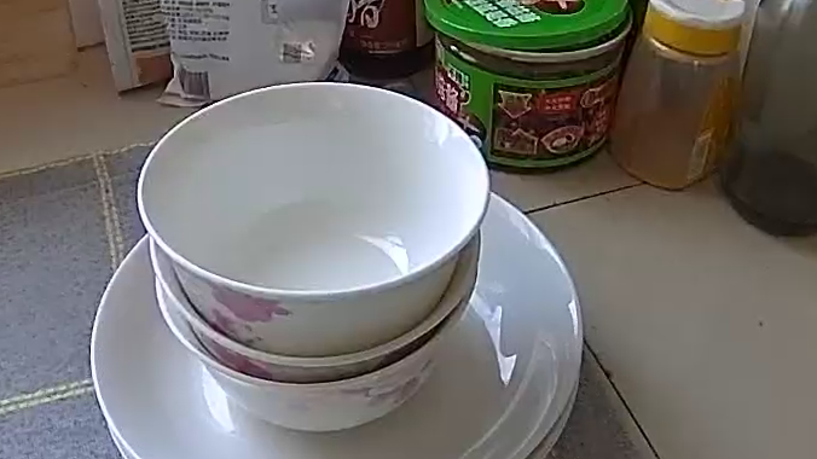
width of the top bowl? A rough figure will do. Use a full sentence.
The span of the top bowl from edge to edge is 10 cm.
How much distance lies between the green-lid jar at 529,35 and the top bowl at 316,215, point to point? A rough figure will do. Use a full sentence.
Measured in 3D, the distance from the green-lid jar at 529,35 to the top bowl at 316,215 is 15 cm.
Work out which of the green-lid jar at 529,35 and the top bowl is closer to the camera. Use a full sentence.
When the green-lid jar at 529,35 and the top bowl are compared by distance to the camera, the closer is the top bowl.
